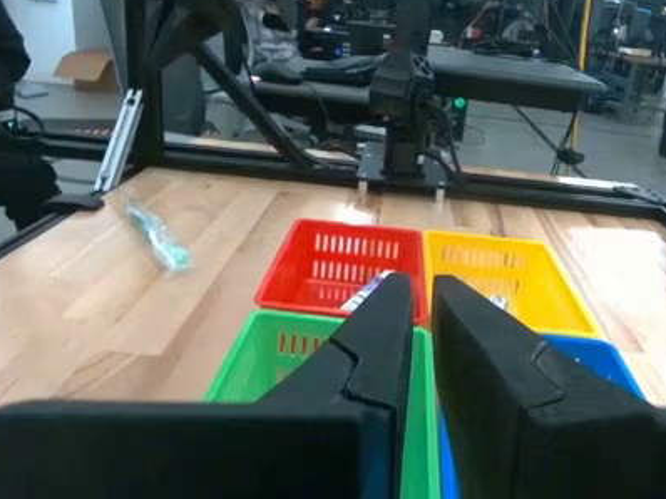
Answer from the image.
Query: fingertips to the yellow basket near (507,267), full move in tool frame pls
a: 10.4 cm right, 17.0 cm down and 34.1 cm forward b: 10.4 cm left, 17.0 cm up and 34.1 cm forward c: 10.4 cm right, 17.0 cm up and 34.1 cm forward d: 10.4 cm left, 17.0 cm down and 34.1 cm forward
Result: a: 10.4 cm right, 17.0 cm down and 34.1 cm forward
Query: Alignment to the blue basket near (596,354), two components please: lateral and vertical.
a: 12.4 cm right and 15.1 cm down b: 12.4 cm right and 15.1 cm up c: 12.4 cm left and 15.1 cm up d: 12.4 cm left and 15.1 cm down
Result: a: 12.4 cm right and 15.1 cm down
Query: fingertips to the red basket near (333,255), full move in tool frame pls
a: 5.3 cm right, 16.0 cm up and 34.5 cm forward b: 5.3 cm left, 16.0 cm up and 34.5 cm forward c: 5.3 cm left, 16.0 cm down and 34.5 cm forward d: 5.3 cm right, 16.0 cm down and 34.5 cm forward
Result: c: 5.3 cm left, 16.0 cm down and 34.5 cm forward
